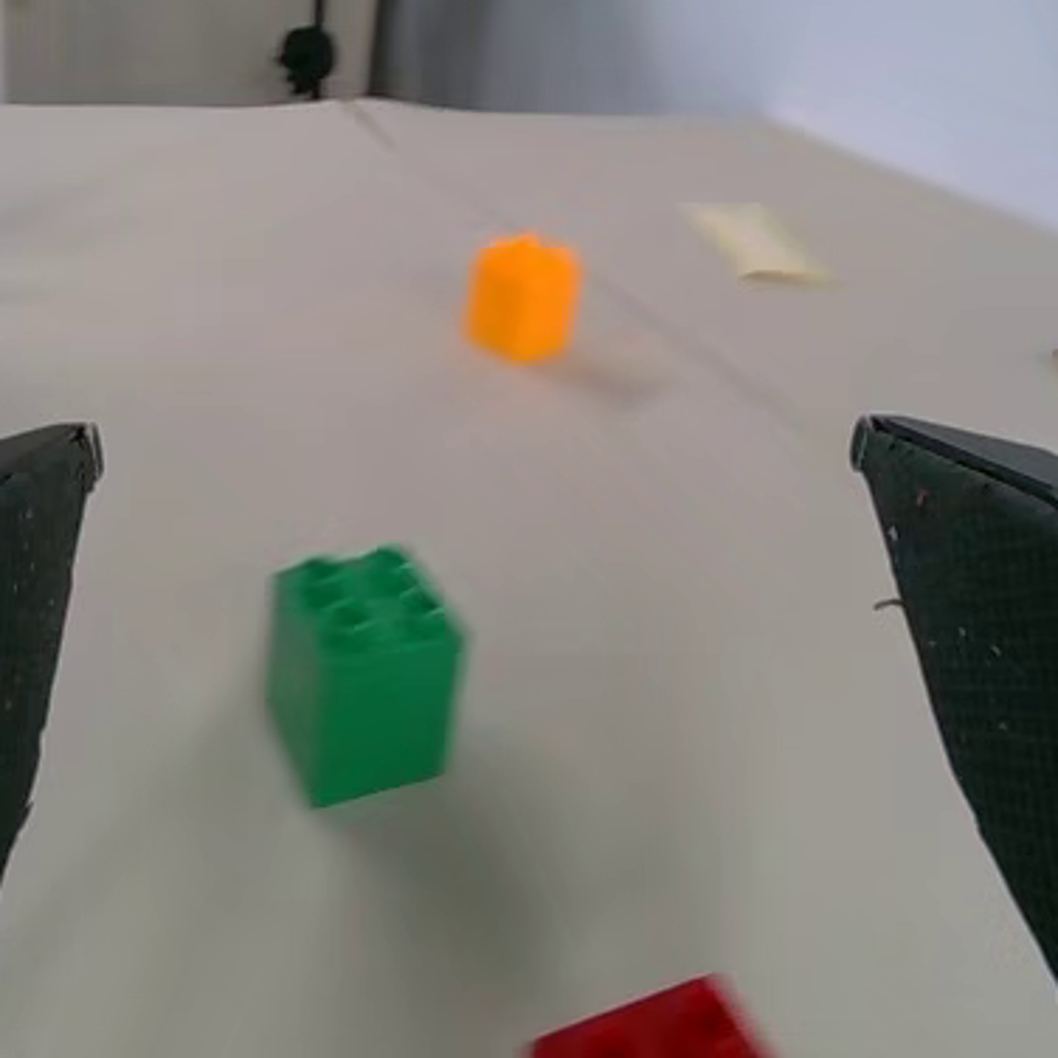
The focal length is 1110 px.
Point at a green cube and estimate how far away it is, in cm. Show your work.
Position in the image: (367, 673)
Opposite edges: (335, 559), (398, 787)
Size in pixels = √((398 − 335)² + (787 − 559)²) = 237 px
Real size ≈ 5.0 cm
Distance = focal length × real size / size in pixels = 1110 × 5.0 / 237 = 23.4 cm
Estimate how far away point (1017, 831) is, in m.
0.077
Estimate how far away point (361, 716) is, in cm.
22.1
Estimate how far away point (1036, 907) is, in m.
0.075
